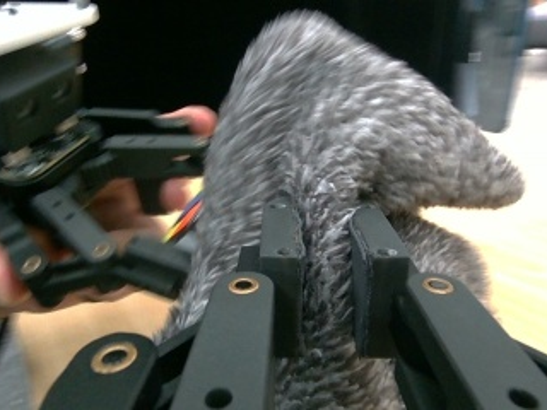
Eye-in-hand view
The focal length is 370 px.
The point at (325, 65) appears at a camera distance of 5.0 inches.
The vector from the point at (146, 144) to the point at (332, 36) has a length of 4.0 inches.
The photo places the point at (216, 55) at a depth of 45.5 inches.
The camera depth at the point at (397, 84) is 4.8 inches.
